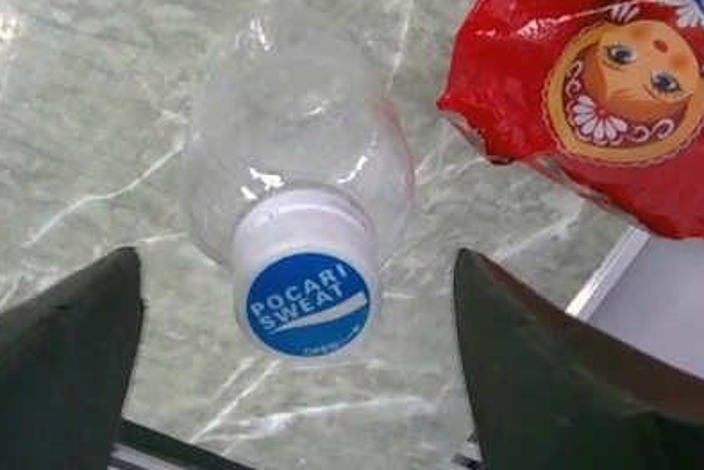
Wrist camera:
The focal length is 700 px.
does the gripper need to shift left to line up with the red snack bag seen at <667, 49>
no
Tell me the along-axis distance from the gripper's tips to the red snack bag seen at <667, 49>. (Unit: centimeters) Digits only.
15.1
